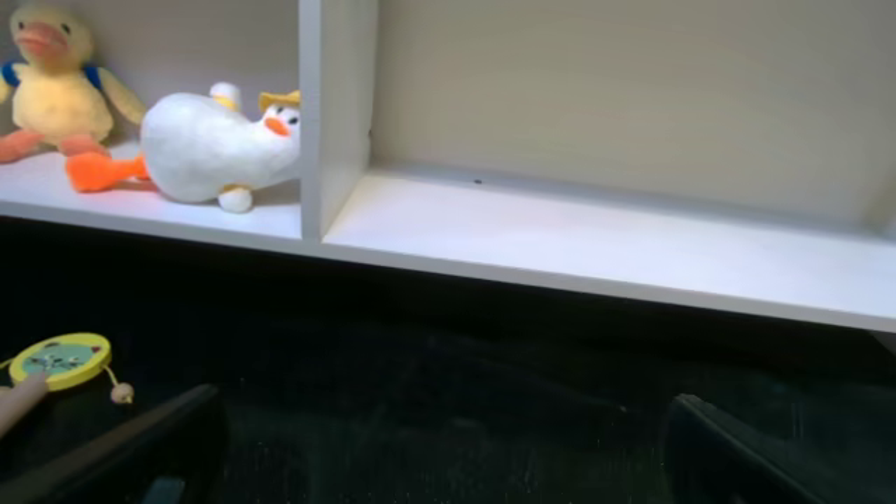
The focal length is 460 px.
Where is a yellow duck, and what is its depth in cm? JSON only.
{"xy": [58, 84], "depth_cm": 36.6}
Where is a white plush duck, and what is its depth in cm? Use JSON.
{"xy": [219, 156], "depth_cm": 30.6}
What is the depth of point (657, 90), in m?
0.444
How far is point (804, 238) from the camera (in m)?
0.437
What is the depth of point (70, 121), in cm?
37.2
